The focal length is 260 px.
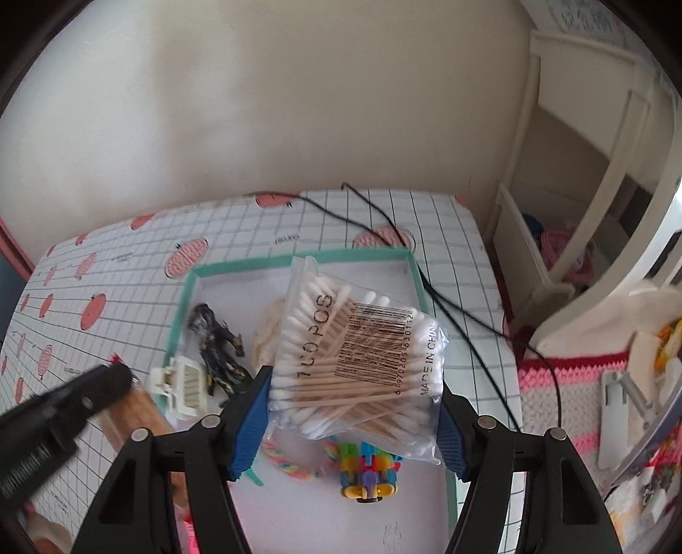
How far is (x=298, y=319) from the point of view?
109mm

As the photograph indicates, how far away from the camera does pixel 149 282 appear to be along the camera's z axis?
28.1 centimetres

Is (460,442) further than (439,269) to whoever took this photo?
No

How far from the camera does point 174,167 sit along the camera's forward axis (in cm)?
37.5

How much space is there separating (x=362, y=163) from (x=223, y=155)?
0.235m

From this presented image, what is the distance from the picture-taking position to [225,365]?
0.186m

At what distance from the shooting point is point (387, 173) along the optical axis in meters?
0.379

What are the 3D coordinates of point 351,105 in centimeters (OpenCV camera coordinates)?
(0.5, -26.2, 29.9)

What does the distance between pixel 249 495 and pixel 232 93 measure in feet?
1.598

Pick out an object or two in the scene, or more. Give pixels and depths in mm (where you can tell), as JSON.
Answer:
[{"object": "pastel braid", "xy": [285, 460], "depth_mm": 165}, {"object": "colourful block toy", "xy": [366, 464], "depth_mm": 141}, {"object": "black figurine", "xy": [217, 349], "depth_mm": 193}, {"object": "black cable", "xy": [443, 302]}]

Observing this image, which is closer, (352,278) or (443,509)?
(443,509)

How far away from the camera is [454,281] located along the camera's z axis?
0.264 metres

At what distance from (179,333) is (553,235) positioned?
0.508 m

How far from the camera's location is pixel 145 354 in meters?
0.224

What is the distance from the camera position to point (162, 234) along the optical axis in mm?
335

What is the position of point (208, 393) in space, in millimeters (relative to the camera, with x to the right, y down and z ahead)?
(-123, 87, 196)

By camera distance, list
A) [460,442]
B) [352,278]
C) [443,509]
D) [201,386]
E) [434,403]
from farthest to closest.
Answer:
[352,278], [201,386], [443,509], [434,403], [460,442]

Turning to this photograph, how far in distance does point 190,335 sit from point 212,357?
6.0cm
